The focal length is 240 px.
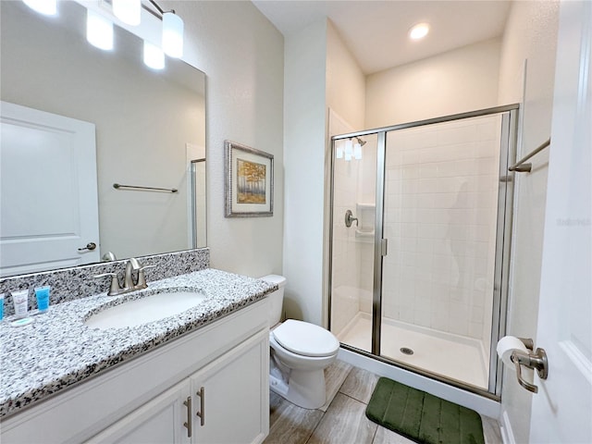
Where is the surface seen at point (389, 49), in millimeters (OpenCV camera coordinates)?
(845, -1552, 2166)

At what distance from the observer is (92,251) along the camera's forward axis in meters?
1.03

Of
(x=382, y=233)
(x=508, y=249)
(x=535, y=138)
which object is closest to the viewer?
(x=535, y=138)

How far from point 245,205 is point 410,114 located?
1.95 meters

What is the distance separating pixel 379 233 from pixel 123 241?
173 centimetres

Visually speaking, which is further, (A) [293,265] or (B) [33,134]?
(A) [293,265]

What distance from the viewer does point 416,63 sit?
7.73 feet

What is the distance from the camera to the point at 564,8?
51cm

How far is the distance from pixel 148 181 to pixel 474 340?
9.08 feet

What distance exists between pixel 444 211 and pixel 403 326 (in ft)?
3.85

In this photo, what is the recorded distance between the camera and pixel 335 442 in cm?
128

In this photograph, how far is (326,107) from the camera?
1.87m

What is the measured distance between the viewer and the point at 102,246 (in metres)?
1.06

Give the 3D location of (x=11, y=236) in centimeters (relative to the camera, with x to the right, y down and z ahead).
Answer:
(-99, 5, 83)

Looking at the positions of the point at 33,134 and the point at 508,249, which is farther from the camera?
the point at 508,249

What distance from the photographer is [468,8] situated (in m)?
1.72

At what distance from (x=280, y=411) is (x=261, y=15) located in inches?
107

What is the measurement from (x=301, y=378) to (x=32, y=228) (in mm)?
1507

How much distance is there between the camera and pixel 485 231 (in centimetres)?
201

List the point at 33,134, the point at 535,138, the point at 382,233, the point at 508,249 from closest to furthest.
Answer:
1. the point at 33,134
2. the point at 535,138
3. the point at 508,249
4. the point at 382,233

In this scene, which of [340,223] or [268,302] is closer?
[268,302]

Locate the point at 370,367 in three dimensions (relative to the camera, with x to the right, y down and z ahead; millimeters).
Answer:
(569, 1114, 1841)

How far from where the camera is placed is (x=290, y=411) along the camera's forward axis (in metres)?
1.48
